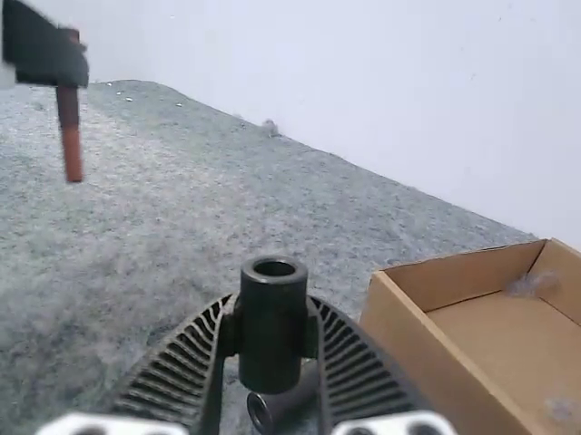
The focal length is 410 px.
In terms of depth, which comes first from the camera: the point at (172, 120) or the point at (543, 296)? Answer in JSON. -> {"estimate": "point at (543, 296)"}
I want to know how far the point at (522, 198) is from the camera. (in cm) Answer in JSON. -> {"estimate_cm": 42.6}
Which one is less deep in the scene, the point at (142, 136) or the point at (169, 250)? Answer in JSON. -> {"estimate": "point at (169, 250)"}
Let me check the distance from the point at (169, 250) to the point at (142, 136). (in cm) Answer in JSON. -> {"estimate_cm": 24.7}
For my depth test, please say which of the point at (145, 179) and the point at (391, 198) is the farther object. Answer in JSON. -> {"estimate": "point at (391, 198)"}
What is the Euclidean distance between the point at (522, 198) and the point at (391, 198) (cm)? Answer in JSON. -> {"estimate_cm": 13.2}
